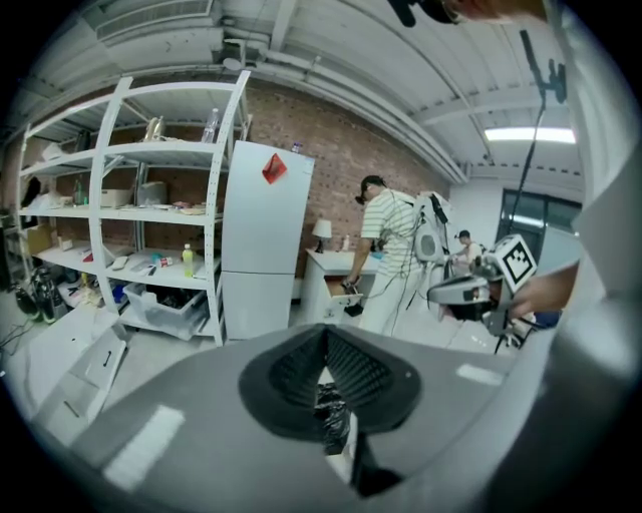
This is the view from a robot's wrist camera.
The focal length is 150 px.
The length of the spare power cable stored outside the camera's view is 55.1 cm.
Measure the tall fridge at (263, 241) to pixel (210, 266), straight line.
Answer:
My estimate is 15 inches.
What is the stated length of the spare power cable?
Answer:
55.1 cm
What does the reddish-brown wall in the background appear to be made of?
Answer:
Bricks
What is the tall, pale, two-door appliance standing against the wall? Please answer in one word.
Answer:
Refrigerator
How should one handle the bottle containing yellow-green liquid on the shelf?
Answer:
Grasp it gently around the middle and keep it upright while lifting it.
